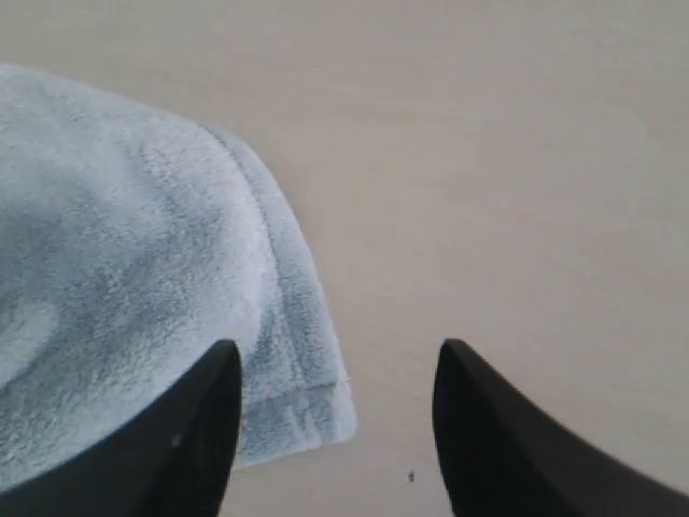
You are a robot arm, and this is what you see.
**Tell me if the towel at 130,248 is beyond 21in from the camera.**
No

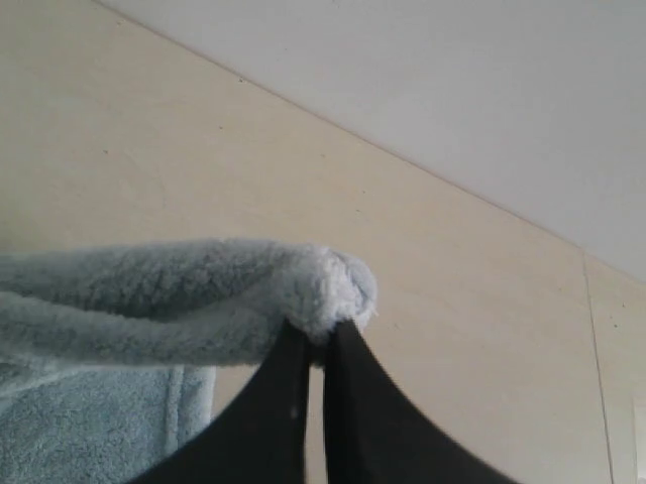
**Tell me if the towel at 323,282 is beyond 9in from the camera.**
No

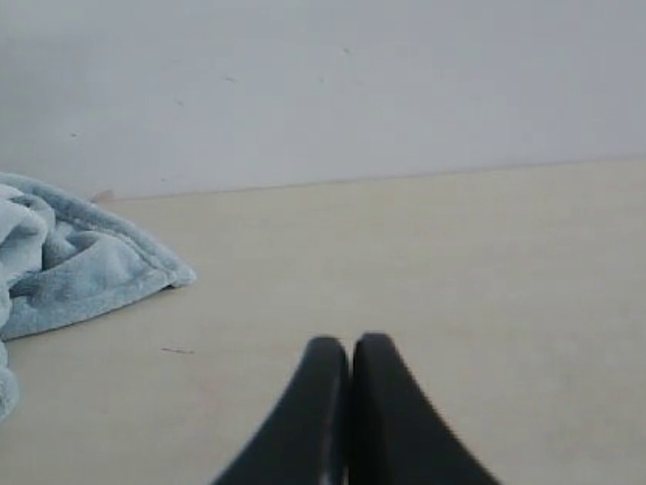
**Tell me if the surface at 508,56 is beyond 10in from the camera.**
Yes

